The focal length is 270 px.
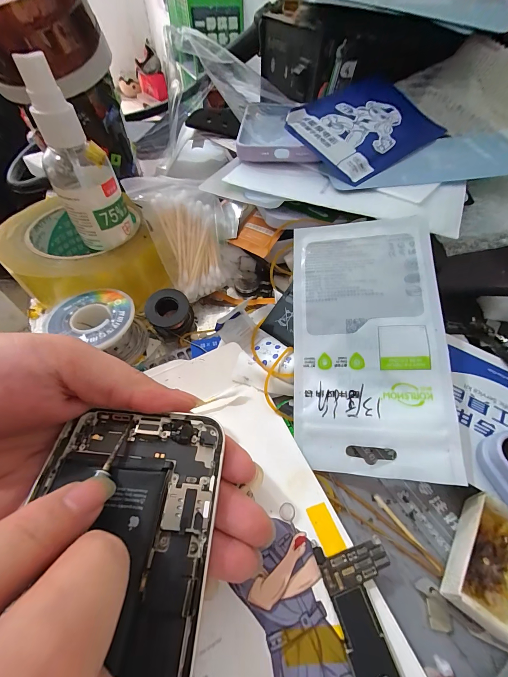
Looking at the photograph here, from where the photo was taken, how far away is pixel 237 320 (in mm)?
196

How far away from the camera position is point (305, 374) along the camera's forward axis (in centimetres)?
16.2

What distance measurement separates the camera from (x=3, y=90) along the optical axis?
8.71 inches

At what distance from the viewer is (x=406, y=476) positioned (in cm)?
13.1

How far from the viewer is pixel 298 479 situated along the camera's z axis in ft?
0.459

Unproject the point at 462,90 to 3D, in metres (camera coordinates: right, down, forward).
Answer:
(0.201, -0.238, 0.261)

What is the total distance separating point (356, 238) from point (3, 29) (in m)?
0.277

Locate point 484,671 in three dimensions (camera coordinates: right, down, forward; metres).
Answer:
(0.093, 0.133, 0.106)

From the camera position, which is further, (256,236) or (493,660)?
(256,236)

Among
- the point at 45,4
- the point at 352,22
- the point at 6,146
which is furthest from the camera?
the point at 6,146

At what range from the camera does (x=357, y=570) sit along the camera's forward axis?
115 millimetres

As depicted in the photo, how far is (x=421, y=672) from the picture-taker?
100 mm

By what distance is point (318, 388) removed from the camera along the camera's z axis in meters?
0.158

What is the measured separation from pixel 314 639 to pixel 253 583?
1.16 inches

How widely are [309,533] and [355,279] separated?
0.452ft

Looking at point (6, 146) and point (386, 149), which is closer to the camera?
point (386, 149)

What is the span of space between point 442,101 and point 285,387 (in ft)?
1.043

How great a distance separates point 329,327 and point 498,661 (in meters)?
0.157

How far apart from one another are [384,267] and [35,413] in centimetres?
18.7

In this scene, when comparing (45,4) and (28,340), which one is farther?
(45,4)

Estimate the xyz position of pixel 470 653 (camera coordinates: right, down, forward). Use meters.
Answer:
(0.089, 0.129, 0.109)

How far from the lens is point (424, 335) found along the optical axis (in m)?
0.146

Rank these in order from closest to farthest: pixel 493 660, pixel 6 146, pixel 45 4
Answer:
1. pixel 493 660
2. pixel 45 4
3. pixel 6 146
